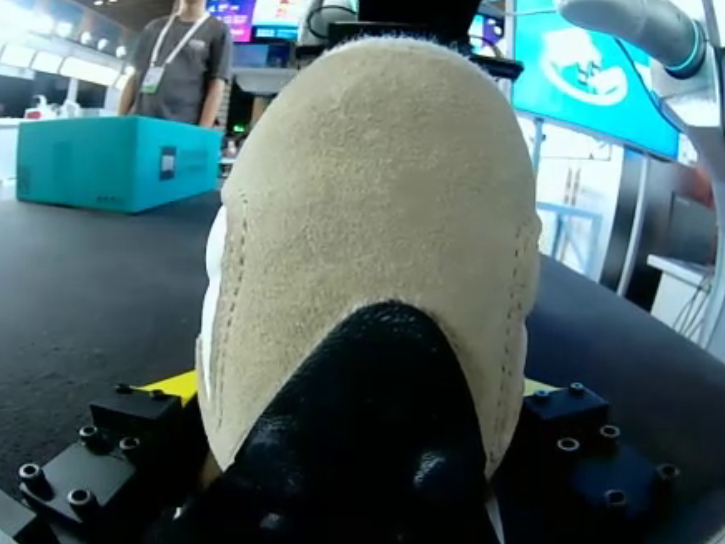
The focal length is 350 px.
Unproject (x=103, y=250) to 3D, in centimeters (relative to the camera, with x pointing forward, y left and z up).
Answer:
(27.1, 24.7, 1.4)

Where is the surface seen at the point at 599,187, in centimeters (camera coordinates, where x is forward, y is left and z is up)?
(273.2, -226.7, 74.2)

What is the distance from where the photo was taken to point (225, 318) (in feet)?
0.252

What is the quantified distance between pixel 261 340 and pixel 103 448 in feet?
0.162

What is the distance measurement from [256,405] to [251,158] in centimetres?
5.7

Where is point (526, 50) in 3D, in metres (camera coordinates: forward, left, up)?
(1.235, -0.758, 0.976)

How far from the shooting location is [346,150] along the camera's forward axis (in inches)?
2.94

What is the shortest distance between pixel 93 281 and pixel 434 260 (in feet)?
0.830

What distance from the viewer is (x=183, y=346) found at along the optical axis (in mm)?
167

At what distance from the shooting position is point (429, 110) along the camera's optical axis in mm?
74

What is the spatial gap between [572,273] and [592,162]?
335.5cm

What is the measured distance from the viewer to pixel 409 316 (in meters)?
0.071

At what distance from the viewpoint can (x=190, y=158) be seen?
57.4 centimetres

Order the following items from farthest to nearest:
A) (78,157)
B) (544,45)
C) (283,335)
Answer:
(544,45) → (78,157) → (283,335)

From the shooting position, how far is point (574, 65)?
1.219 metres

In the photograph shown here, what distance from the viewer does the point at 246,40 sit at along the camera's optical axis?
6.053 meters

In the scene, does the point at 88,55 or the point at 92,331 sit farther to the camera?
the point at 88,55

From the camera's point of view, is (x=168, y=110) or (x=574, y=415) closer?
(x=574, y=415)

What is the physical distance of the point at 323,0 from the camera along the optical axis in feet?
0.577

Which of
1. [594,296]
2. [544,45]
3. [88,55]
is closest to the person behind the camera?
[594,296]

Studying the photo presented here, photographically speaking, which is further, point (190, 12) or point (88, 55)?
point (88, 55)

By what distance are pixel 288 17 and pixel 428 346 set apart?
26.277 ft

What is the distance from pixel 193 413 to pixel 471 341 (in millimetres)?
79
